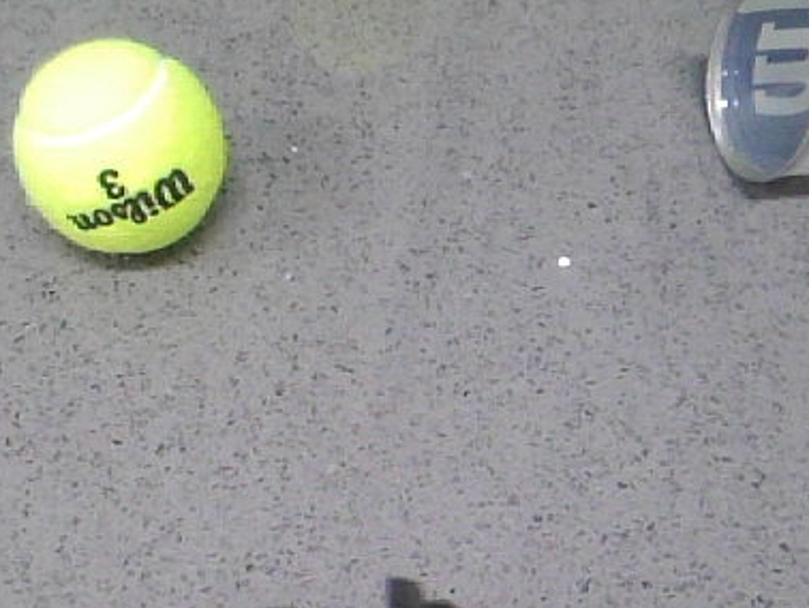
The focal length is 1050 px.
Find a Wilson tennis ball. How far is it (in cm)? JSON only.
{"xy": [120, 148], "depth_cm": 32.0}
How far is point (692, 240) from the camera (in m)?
0.392
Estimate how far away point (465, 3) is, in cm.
44.6
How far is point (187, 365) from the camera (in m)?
0.350
